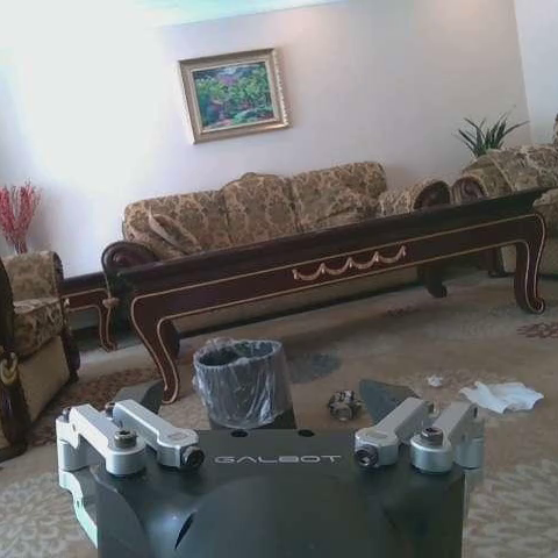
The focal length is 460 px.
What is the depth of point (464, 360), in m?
1.503
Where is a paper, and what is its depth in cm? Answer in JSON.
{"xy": [499, 396], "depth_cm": 116.3}
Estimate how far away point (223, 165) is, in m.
3.701
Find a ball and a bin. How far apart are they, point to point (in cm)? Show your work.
Ball: at (342, 408), depth ≈ 122.7 cm
Bin: at (240, 381), depth ≈ 104.6 cm
Offset across the image ≈ 29.5 cm
Depth offset = 122.7 − 104.6 = 18.1 cm
Total distance = √(offset across the image² + depth offset²) = √(29.5² + 18.1²) = 34.6 cm
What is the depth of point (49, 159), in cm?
350.8
